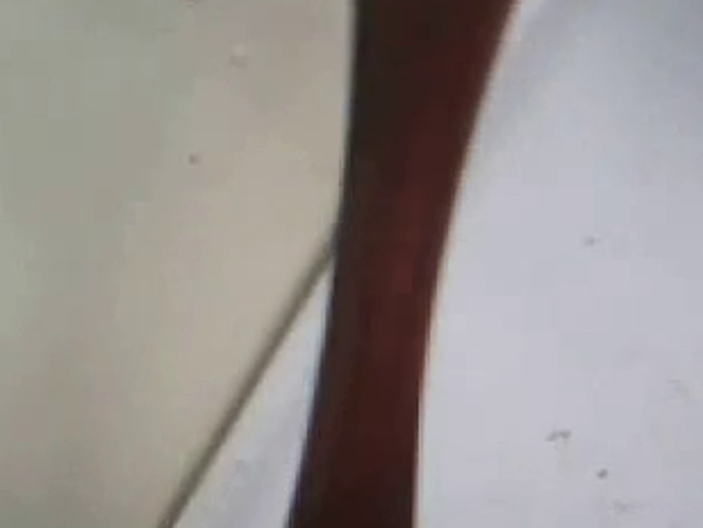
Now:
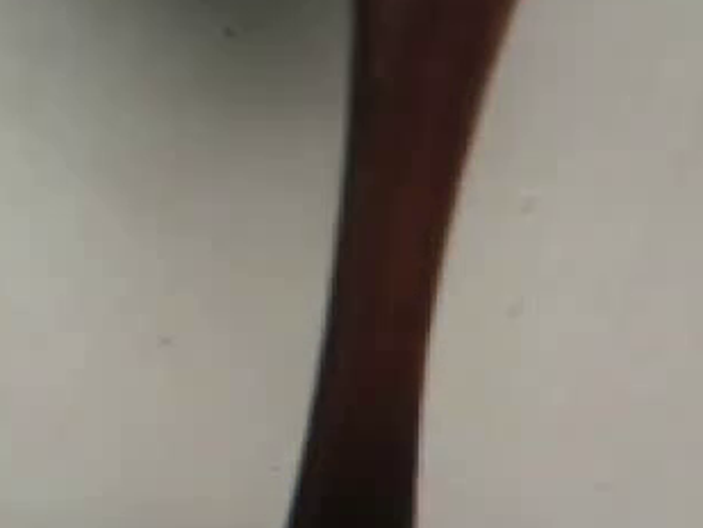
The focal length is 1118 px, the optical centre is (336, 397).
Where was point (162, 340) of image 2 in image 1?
out of view
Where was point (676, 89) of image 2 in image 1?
out of view
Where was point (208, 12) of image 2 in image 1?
out of view
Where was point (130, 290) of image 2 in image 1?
out of view
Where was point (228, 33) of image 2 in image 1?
out of view
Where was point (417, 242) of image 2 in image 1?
moved
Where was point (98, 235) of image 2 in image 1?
out of view
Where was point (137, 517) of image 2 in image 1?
out of view
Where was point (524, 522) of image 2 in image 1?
out of view
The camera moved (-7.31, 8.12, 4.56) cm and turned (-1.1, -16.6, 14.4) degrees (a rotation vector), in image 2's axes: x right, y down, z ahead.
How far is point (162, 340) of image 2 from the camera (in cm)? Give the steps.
Same point in image 1: out of view, so can't triangulate
Depth ≈ 23.3 cm
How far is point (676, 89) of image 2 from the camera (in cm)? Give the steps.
Same point in image 1: out of view, so can't triangulate
Depth ≈ 19.8 cm
